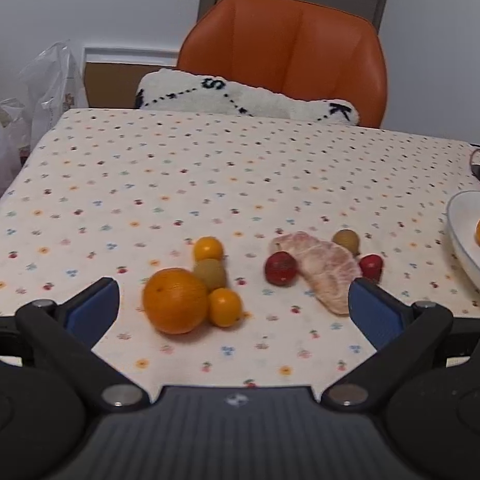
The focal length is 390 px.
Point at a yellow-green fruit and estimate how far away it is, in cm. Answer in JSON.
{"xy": [209, 271], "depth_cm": 25.9}
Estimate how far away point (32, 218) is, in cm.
29.7
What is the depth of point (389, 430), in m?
0.049
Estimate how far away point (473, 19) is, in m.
1.110
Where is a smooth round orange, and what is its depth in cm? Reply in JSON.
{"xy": [175, 299], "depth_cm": 21.6}
